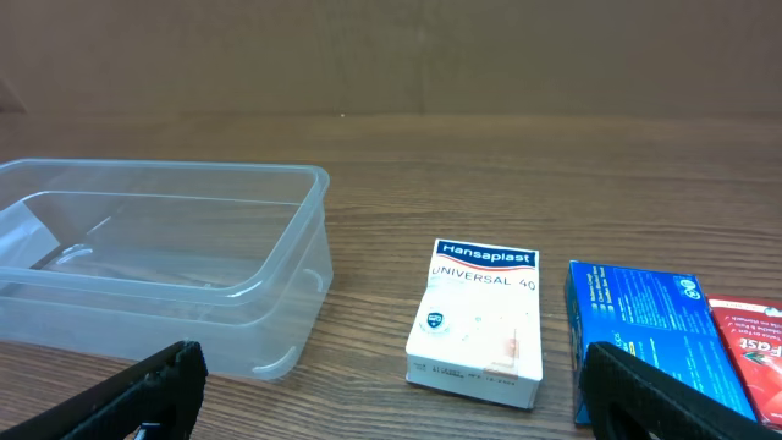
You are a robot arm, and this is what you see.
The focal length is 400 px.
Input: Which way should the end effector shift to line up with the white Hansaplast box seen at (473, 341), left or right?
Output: Right.
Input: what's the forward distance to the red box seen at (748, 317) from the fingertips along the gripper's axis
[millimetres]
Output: 120mm.
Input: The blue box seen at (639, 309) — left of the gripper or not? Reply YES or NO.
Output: NO.
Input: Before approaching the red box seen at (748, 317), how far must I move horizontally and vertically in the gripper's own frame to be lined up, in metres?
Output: Right by 0.22m; down by 0.08m.
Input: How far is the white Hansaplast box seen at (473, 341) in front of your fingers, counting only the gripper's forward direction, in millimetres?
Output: 115mm.
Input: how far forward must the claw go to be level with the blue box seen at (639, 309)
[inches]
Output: 5in.
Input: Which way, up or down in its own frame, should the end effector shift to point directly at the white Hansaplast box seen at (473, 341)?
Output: Down.
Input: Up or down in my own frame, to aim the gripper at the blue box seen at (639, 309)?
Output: Down.
